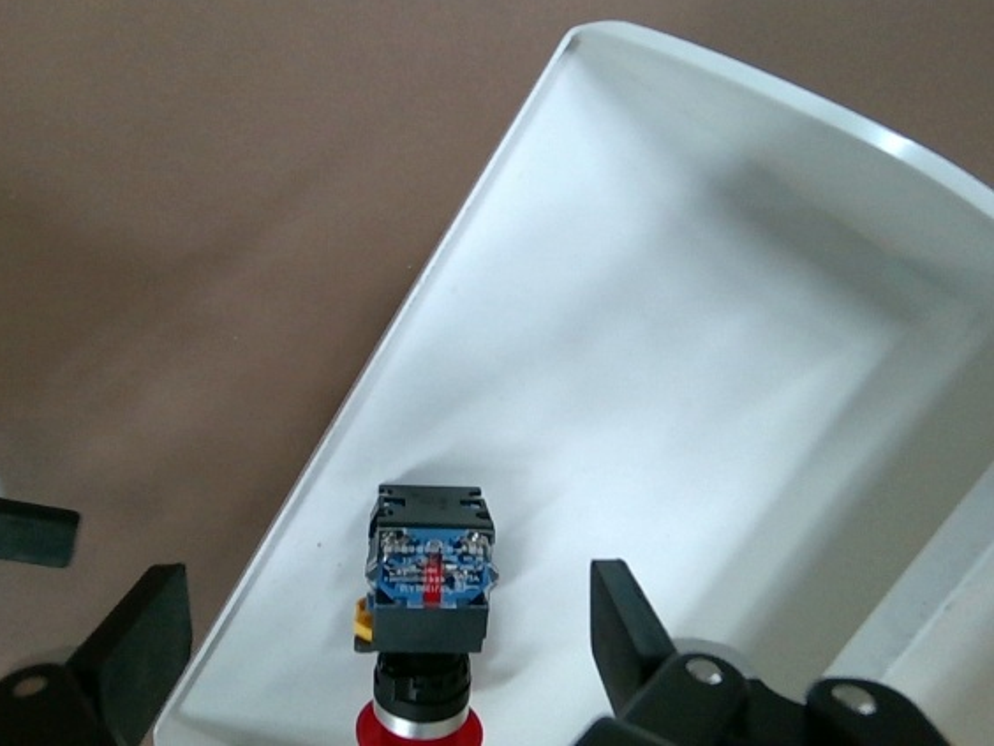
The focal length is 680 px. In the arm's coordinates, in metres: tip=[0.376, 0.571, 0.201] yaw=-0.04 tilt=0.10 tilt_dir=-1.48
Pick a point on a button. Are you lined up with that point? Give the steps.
Button: pixel (429, 596)
Spot straight below the gripper: (392, 527)
Offset right in the picture: about 0.010 m
Offset up in the picture: about -0.019 m
Picture right, in the arm's axes = (cos(yaw), sin(yaw)) = (cos(-0.04), sin(-0.04)) = (0.999, -0.040)
Picture up, in the arm's axes = (-sin(yaw), cos(yaw)) = (0.040, 0.999)
Move = offset right * picture right + offset up * picture up = 0.010 * (0.999, -0.040) + (-0.019) * (0.040, 0.999) = (0.009, -0.019) m
New position = tip + move = (0.376, 0.571) + (0.009, -0.019) = (0.385, 0.552) m
Length of the move = sqrt(0.009^2 + (-0.019)^2) = 0.021 m
Lined up (within 0.02 m)? 0.021 >= 0.02, so no
